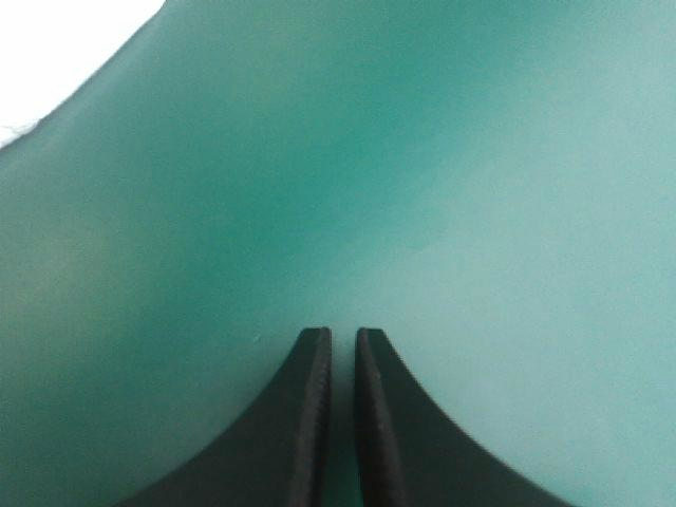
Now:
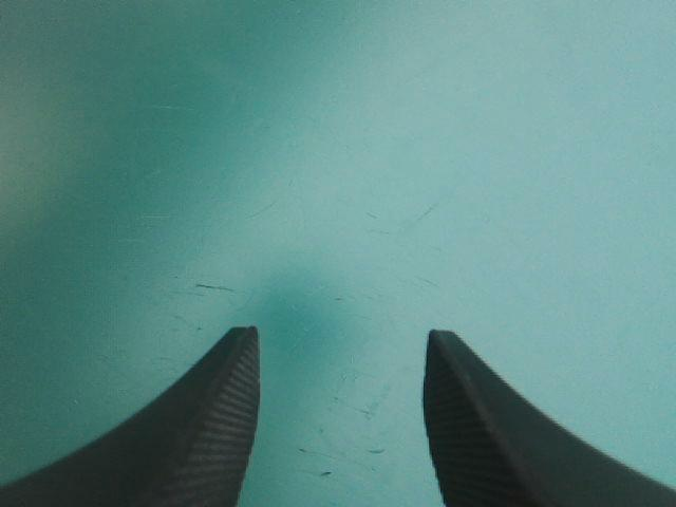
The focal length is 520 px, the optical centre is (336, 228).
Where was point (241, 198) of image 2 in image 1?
out of view
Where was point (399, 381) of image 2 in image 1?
out of view
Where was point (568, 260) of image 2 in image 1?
out of view
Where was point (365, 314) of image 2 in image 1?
out of view
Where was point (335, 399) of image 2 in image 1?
out of view
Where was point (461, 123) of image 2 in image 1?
out of view
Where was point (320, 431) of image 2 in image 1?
out of view
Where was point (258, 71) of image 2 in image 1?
out of view
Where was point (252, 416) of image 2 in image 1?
on the gripper
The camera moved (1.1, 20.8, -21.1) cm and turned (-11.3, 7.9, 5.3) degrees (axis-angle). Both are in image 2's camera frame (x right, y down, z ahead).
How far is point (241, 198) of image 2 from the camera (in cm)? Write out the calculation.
In image 1: out of view, so can't triangulate
Estimated depth ≈ 32.0 cm
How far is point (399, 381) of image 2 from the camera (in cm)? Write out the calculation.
In image 1: out of view, so can't triangulate
Estimated depth ≈ 31.8 cm
